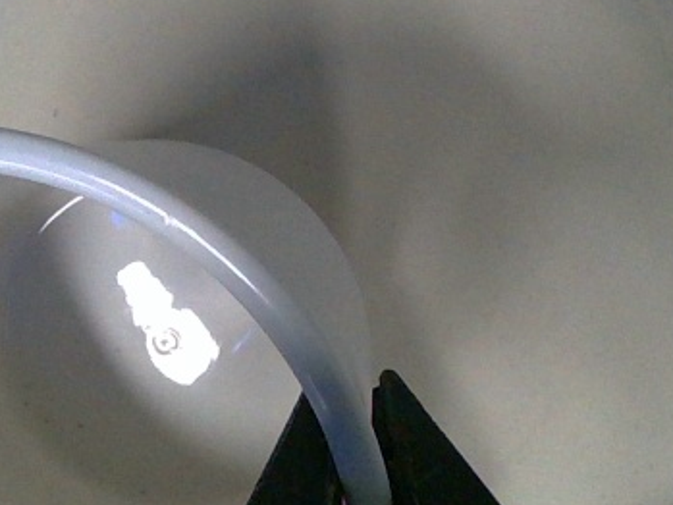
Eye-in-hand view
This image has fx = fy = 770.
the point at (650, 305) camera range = 18.1 centimeters
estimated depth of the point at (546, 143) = 17.8 centimeters
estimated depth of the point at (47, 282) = 16.3 centimeters
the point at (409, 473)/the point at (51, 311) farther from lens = the point at (51, 311)
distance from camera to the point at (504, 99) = 17.6 centimeters
